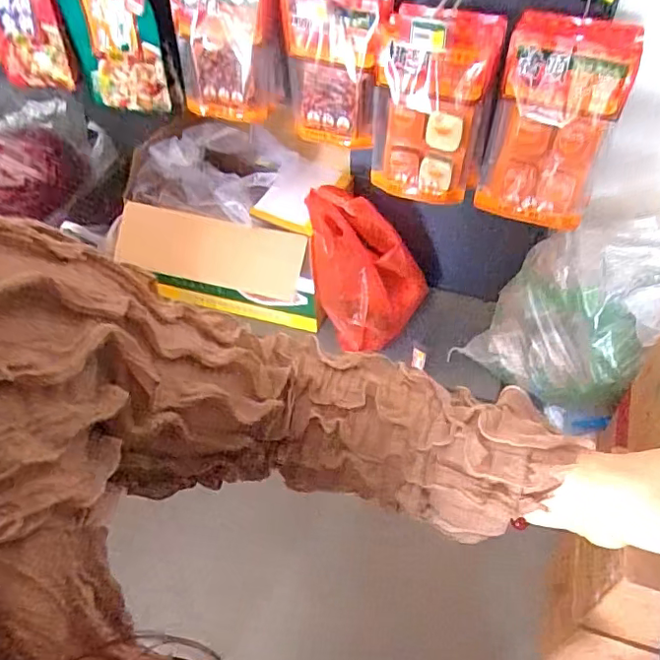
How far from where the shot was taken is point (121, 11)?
43.09 inches

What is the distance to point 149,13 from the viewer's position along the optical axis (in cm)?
108.6

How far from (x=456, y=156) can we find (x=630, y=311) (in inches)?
18.56

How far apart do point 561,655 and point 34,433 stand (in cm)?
87.5

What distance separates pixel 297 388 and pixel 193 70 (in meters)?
1.000

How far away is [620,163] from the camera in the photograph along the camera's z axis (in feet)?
4.191

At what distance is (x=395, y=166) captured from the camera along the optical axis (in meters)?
1.058

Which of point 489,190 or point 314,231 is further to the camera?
point 314,231

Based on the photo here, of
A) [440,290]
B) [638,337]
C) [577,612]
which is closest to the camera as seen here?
[577,612]

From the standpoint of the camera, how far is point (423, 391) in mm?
326

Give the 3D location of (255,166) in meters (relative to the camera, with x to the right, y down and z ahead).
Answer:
(-0.163, -0.370, 1.312)

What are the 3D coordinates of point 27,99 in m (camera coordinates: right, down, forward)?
(-0.769, -0.586, 1.548)

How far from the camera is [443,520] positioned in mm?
307

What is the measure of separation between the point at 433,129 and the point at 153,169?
641mm

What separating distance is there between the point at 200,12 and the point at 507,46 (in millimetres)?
542

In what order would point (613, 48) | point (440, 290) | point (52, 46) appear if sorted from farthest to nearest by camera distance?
point (440, 290)
point (52, 46)
point (613, 48)

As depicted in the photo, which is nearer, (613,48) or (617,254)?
(613,48)

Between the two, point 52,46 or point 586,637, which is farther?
point 52,46

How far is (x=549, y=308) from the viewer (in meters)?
1.191

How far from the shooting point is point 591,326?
3.629 feet

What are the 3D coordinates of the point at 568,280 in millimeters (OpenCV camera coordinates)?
(515, -106, 1137)

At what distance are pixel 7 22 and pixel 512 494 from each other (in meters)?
1.321

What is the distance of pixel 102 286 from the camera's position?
0.707 ft
